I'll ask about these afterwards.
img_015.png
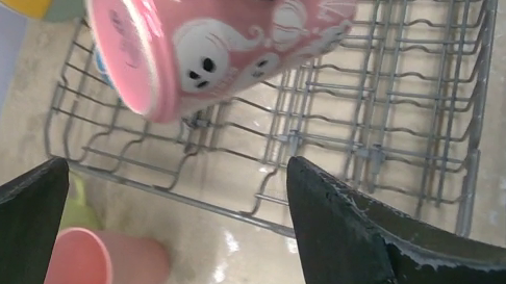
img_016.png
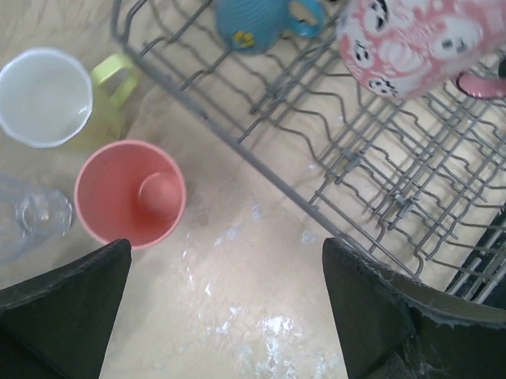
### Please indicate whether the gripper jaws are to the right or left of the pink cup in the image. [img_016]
Right

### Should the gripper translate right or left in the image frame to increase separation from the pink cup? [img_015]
Right

